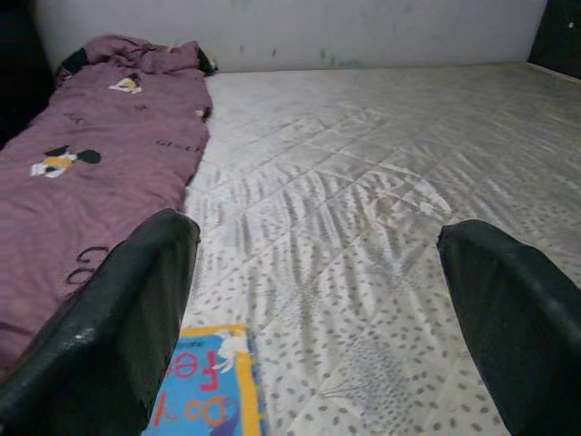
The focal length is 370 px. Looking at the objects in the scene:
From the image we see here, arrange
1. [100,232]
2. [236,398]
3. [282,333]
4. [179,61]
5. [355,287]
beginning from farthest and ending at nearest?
[179,61] > [100,232] > [355,287] > [282,333] > [236,398]

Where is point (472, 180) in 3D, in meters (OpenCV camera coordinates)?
(0.363, -0.068, 0.736)

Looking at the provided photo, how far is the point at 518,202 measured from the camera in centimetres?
67.3

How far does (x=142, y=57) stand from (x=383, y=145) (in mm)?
928

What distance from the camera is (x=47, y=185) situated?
68.5 centimetres

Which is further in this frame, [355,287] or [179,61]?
[179,61]

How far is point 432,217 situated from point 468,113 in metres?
0.58

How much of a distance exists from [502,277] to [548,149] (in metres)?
0.98

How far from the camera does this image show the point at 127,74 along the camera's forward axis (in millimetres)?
1178

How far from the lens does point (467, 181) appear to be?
0.73m

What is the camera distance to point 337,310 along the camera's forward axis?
1.534 feet

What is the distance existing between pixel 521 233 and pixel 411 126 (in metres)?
0.46

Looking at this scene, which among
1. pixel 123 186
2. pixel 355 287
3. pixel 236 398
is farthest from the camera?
pixel 123 186

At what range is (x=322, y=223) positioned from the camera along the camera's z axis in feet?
2.03

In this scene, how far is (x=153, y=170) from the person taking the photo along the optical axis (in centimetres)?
72.0

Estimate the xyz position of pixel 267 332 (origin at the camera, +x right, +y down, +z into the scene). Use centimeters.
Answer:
(-2.7, 14.1, 44.3)

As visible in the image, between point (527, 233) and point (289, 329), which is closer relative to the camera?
point (289, 329)

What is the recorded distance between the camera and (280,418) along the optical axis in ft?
1.18

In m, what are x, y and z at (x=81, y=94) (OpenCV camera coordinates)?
(-0.601, -0.344, 1.063)

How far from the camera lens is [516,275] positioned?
7.1cm

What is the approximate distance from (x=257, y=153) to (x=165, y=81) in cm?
54.3

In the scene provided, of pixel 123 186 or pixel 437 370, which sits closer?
pixel 437 370

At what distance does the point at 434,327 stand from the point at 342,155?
0.47 meters
